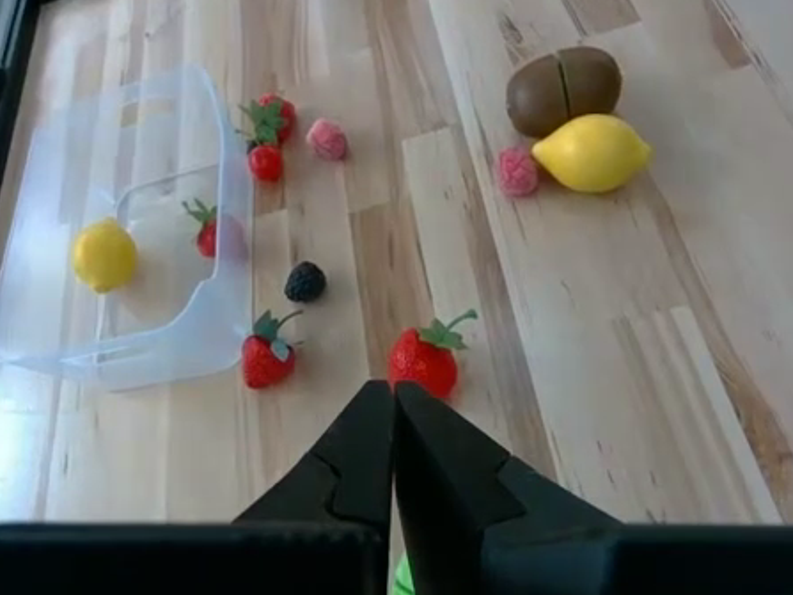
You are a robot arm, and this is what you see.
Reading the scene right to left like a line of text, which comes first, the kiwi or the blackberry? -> the kiwi
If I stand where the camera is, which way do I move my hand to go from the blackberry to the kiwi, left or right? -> right
